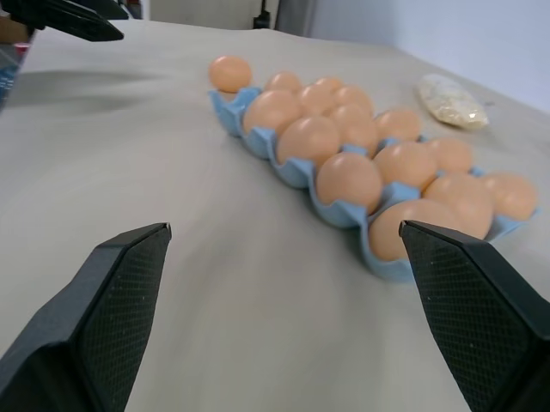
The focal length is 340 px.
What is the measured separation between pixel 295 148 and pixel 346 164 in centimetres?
4.1

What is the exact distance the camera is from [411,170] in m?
0.213

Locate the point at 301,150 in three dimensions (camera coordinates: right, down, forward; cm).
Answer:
(2.0, -3.6, 22.1)

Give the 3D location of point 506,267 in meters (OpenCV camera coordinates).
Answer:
(0.048, 0.013, 0.069)

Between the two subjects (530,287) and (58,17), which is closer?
(530,287)

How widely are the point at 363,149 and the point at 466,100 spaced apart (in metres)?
0.273

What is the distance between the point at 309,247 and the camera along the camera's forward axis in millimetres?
204

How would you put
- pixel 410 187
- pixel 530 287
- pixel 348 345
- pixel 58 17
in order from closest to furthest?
pixel 530 287 < pixel 348 345 < pixel 410 187 < pixel 58 17

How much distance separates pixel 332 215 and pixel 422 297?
4.37 inches

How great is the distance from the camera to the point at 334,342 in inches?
5.87

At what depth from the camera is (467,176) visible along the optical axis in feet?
0.676

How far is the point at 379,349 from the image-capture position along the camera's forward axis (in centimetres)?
14.8

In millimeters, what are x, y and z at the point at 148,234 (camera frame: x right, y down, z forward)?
(-32, 8, 89)

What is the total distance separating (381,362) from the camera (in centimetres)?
14.2

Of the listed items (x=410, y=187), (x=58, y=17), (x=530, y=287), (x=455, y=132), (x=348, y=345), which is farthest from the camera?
(x=455, y=132)

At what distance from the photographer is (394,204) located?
18.7 cm

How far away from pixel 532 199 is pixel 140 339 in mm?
241

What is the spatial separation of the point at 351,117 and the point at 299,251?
0.368ft

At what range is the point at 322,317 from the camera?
160 millimetres

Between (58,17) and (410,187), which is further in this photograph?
(58,17)

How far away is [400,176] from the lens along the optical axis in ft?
0.700

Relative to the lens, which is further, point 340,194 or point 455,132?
point 455,132

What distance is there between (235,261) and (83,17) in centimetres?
26.6
